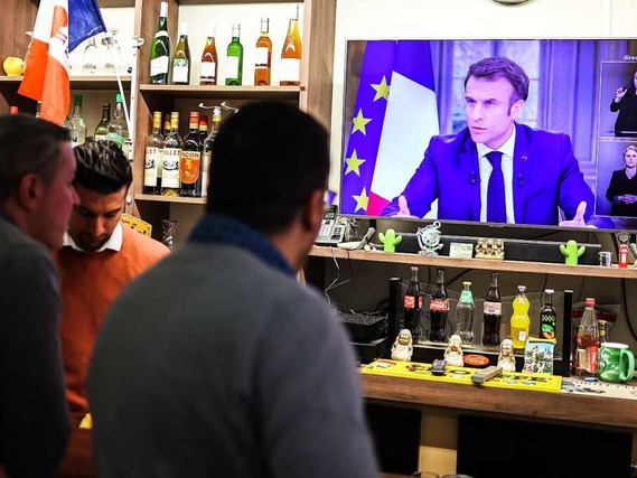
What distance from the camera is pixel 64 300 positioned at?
206 centimetres

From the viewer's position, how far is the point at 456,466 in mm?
2741

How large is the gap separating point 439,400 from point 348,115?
1.27 m

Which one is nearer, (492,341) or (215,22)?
(492,341)

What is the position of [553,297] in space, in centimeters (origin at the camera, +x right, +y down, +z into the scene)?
(92, 23, 310)

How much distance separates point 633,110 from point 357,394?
2.55m

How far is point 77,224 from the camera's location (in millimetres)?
2014

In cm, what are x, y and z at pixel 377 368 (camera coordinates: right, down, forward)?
(21, 47, 286)

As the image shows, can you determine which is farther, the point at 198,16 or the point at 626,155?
the point at 198,16

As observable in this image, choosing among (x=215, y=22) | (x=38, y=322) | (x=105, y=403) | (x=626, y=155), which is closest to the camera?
(x=105, y=403)

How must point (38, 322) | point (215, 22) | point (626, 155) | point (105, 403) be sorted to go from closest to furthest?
point (105, 403), point (38, 322), point (626, 155), point (215, 22)

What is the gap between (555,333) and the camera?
308 cm

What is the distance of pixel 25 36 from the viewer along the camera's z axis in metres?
3.89

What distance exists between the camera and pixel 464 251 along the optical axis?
3.10 metres

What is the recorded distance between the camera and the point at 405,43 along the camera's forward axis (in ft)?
10.8

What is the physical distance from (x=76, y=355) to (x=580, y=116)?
2085 mm

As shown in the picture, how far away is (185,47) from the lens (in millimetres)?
3573

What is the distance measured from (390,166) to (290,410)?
2570 mm

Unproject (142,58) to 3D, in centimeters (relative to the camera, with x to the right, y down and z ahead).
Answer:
(-76, -78, 348)

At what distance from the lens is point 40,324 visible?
4.18ft

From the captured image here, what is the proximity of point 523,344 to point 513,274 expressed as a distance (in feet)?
1.34

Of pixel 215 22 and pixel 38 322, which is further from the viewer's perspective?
pixel 215 22

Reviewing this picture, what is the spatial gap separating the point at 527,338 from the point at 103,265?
65.0 inches
